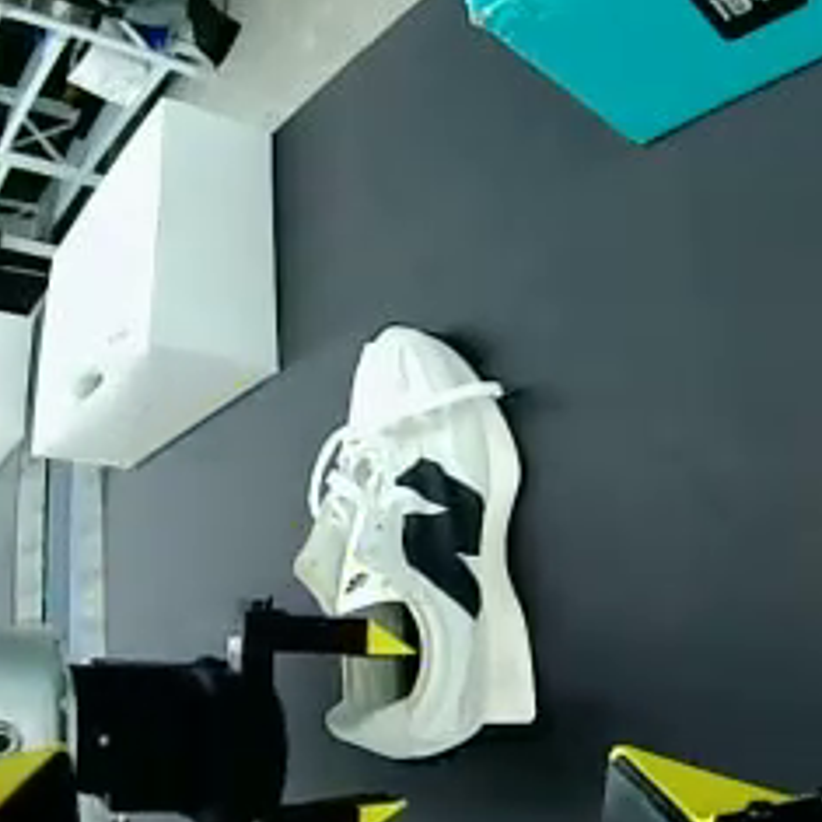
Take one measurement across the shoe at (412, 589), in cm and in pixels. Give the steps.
Physical size ~ 27.9 cm
Endpoints: (395, 329), (423, 755)
Apparent size = sqrt((423 - 395)**2 + (755 - 329)**2) = 427 px
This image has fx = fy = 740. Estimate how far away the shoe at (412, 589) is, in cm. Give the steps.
Distance = focal length * physical size / apparent size = 740 * 27.9 / 427 = 48.4 cm
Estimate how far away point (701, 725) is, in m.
0.35
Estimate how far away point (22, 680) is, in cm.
27.3
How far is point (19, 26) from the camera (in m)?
3.21
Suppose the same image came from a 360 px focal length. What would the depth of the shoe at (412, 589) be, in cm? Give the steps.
Distance = focal length * physical size / apparent size = 360 * 27.9 / 427 = 23.5 cm
